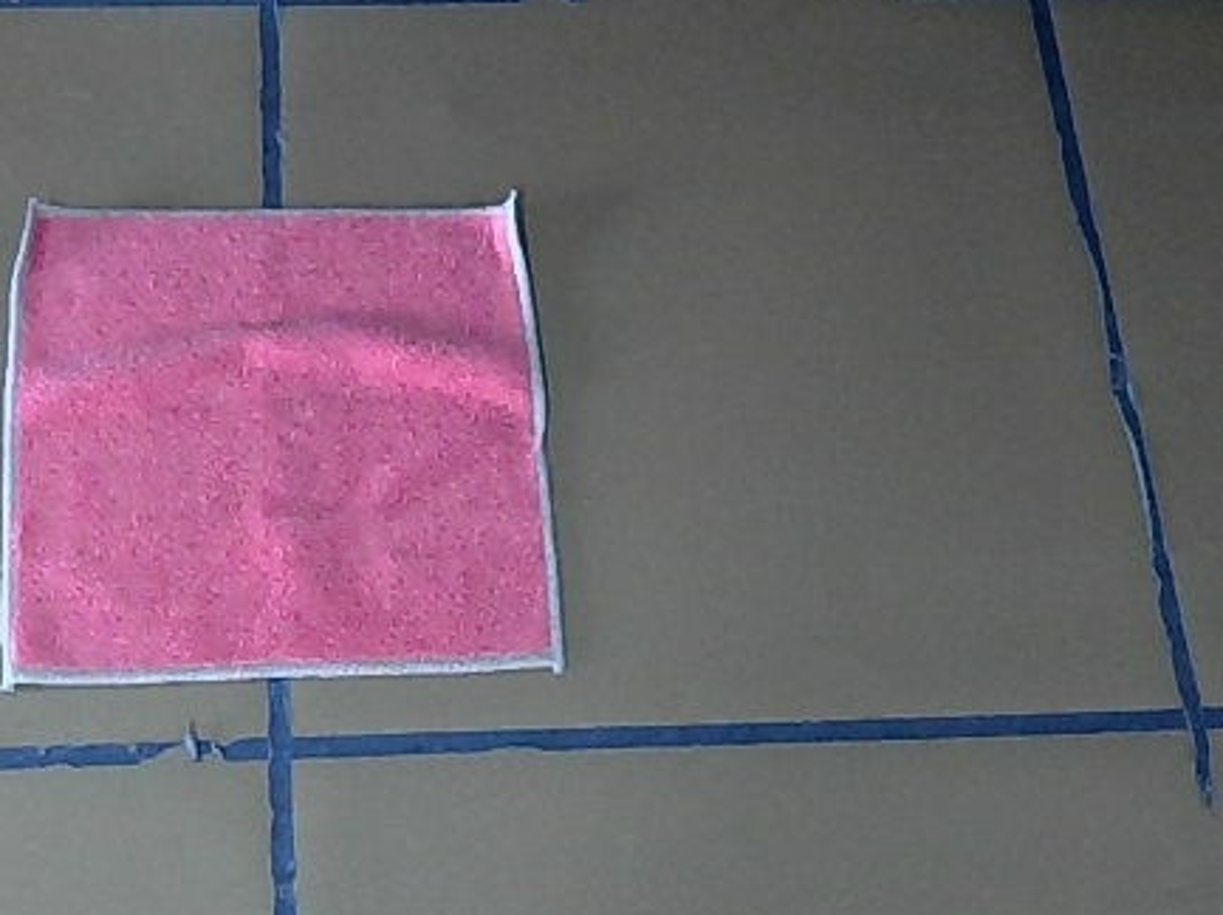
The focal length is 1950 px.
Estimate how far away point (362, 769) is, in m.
0.831
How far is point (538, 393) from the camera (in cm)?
90.3
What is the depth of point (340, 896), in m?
0.809
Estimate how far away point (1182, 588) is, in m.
0.884
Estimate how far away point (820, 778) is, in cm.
84.0
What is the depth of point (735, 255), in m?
0.947
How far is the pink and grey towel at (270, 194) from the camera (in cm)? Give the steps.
Real size ≈ 22.9 cm
Edge pixels: (32, 199), (509, 190)
Size in pixels = √((509 − 32)² + (199 − 190)²) = 477 px
Depth = focal length × real size / size in pixels = 1950 × 22.9 / 477 = 93.6 cm
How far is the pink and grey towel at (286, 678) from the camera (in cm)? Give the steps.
Real size ≈ 24.3 cm
Edge pixels: (7, 690), (566, 667)
Size in pixels = √((566 − 7)² + (690 − 667)²) = 559 px
Depth = focal length × real size / size in pixels = 1950 × 24.3 / 559 = 84.8 cm
